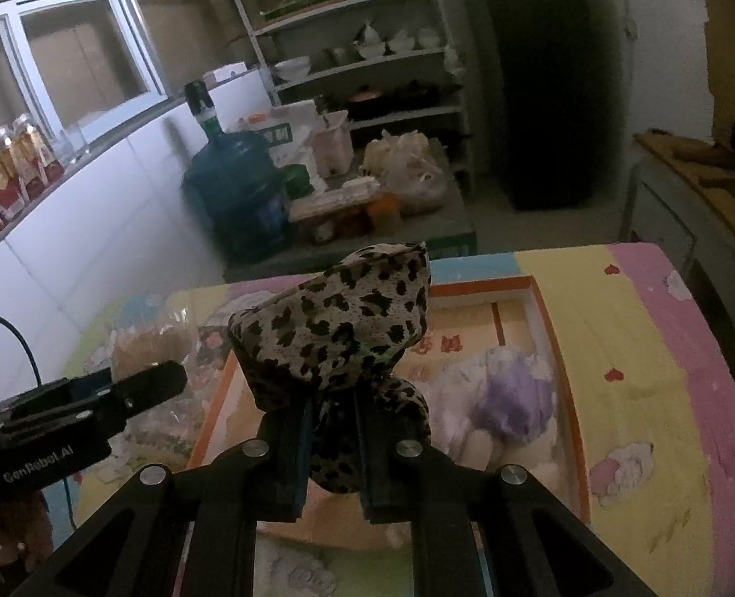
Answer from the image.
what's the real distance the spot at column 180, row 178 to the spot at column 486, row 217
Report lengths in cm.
~154.4 centimeters
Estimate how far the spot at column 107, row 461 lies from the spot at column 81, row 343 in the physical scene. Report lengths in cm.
~32.5 centimeters
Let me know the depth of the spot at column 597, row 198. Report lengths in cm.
~162.4 centimeters
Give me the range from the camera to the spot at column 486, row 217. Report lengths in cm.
~178.1 centimeters
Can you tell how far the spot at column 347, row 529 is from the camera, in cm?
~20.0 centimeters
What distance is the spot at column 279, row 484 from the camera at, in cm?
~6.6 centimeters
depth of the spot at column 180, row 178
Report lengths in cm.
~85.4 centimeters
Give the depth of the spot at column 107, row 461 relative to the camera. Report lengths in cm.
~27.0 centimeters
